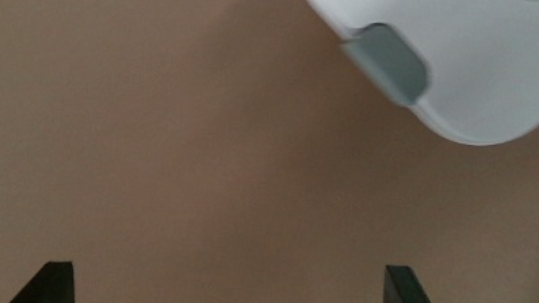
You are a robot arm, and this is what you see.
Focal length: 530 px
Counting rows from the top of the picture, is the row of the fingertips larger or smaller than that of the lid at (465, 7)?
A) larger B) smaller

A

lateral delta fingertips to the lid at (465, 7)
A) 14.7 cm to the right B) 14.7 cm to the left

A

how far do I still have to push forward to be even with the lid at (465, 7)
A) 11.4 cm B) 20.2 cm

B

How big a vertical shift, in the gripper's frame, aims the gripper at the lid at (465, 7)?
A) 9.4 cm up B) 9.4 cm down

A

